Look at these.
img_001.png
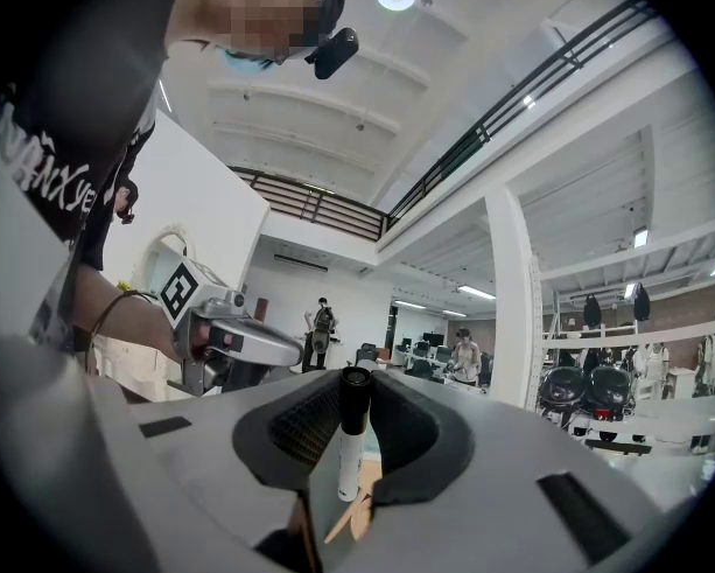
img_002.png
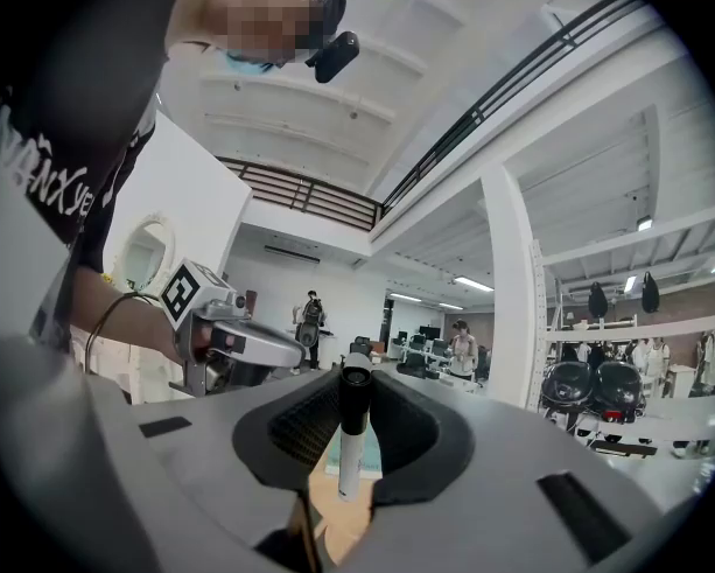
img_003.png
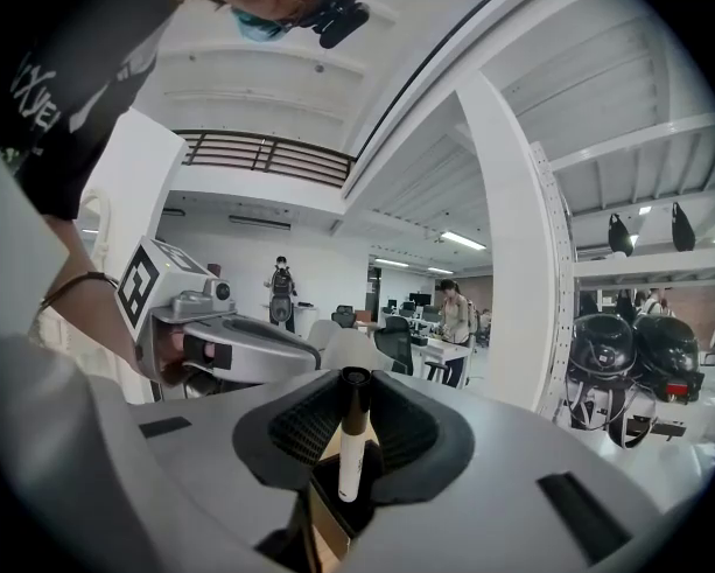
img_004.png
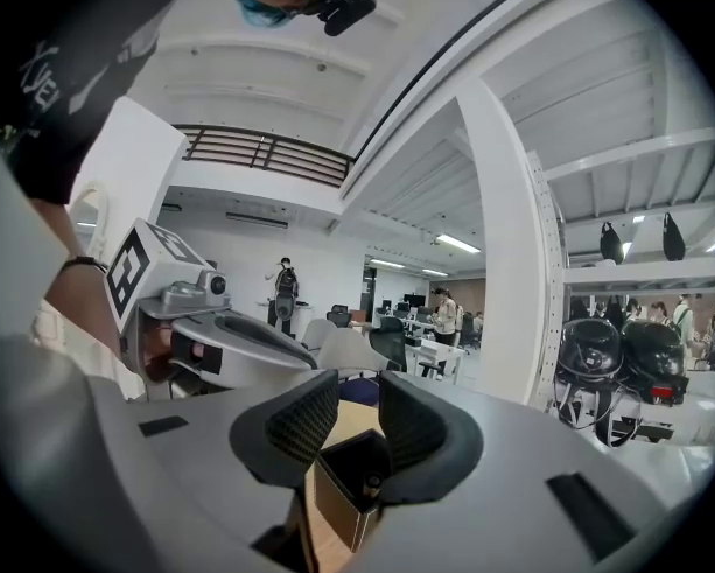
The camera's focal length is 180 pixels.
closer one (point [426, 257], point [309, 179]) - point [309, 179]
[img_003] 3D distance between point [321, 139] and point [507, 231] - 543 centimetres
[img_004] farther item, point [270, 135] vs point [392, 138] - point [270, 135]
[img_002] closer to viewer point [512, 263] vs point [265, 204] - point [512, 263]
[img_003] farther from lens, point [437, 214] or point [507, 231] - point [437, 214]
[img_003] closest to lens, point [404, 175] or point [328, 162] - point [404, 175]
